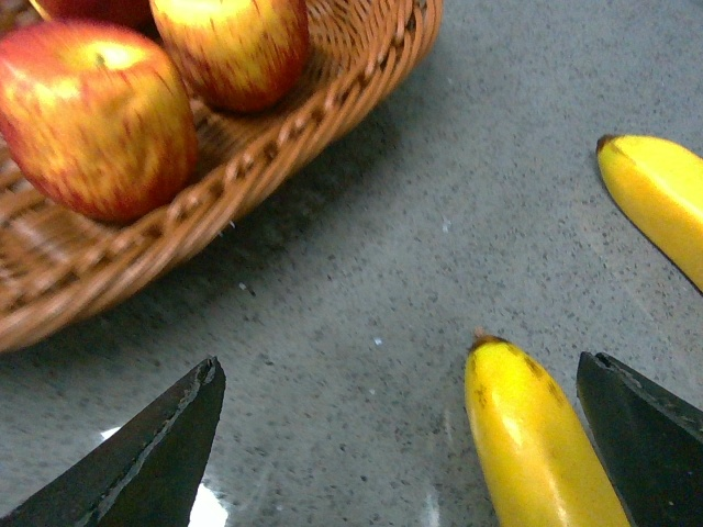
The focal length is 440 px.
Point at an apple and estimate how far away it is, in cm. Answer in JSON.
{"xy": [99, 125], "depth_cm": 14.7}
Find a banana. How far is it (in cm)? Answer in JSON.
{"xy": [545, 478], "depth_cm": 14.3}
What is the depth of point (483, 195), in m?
0.24
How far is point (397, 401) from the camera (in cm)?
18.7
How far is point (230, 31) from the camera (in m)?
0.18
